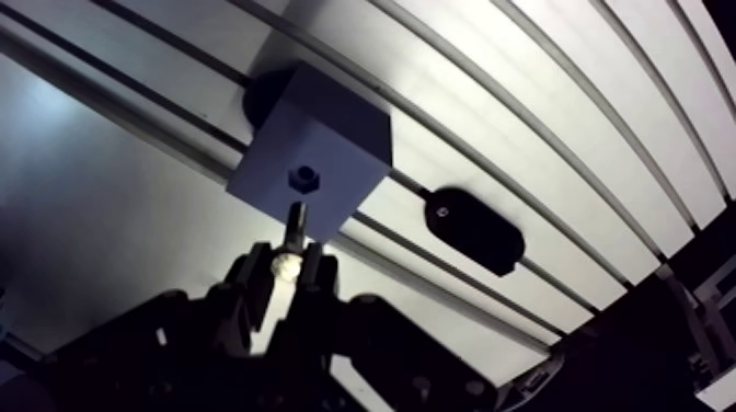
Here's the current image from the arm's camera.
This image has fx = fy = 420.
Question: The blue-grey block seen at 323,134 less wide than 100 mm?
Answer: Yes.

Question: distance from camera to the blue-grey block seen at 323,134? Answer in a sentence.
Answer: The estimated depth of the blue-grey block seen at 323,134 from the camera is 8.9 in.

